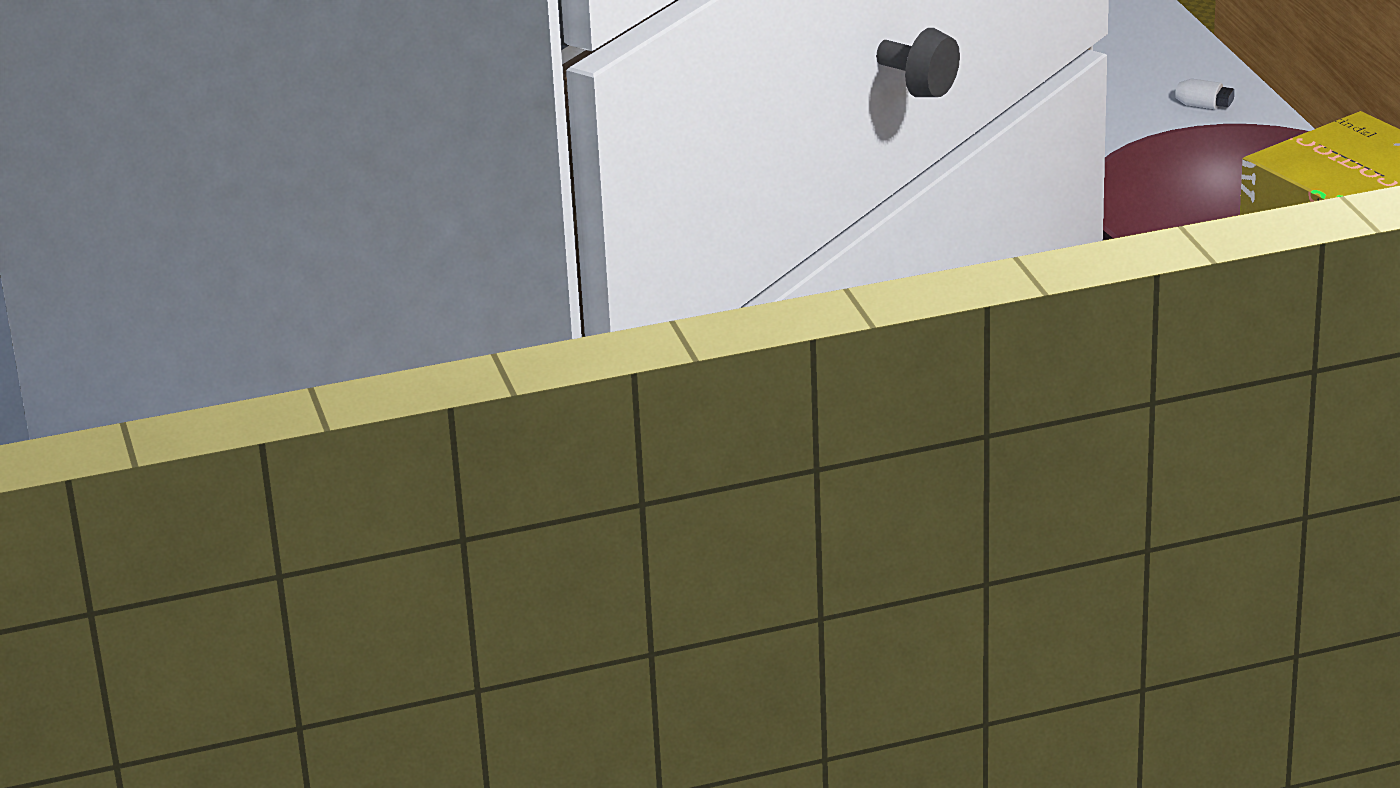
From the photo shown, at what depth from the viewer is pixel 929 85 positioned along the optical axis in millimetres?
1248

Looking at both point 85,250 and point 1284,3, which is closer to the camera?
point 85,250

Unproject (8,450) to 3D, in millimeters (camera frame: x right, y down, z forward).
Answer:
(-153, 13, 717)

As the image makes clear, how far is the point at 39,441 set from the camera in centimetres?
72.0

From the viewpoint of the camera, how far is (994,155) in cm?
136.9

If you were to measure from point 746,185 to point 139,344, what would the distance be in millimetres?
273

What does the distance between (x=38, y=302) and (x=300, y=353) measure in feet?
0.49

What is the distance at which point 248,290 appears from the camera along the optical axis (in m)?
1.26

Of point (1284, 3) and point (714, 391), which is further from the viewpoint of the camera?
point (1284, 3)

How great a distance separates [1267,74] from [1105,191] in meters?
0.80

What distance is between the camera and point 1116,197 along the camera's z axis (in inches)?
60.96

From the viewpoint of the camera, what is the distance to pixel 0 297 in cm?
156.9

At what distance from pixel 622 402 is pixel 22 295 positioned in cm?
66.7

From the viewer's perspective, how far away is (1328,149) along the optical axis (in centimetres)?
129.1

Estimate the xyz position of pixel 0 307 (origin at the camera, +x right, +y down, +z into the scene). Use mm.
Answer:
(-338, -42, 1560)

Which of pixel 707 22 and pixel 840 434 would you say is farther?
pixel 707 22

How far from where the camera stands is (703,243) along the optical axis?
1197 mm
